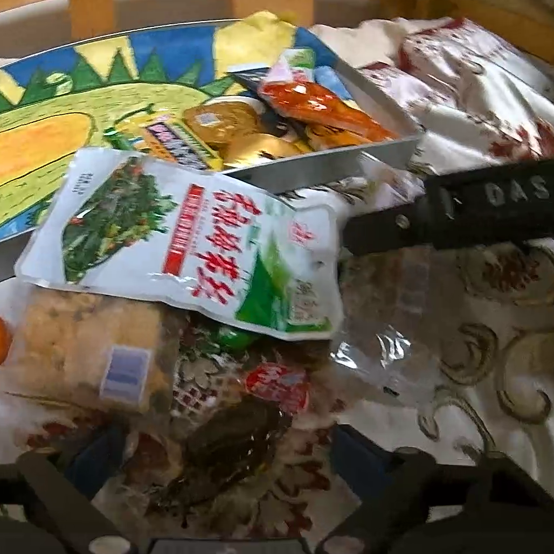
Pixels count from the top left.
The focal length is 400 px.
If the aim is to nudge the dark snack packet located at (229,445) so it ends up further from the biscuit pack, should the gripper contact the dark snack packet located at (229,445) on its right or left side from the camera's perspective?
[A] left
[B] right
[A] left

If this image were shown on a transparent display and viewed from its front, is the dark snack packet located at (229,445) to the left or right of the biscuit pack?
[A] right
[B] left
[A] right

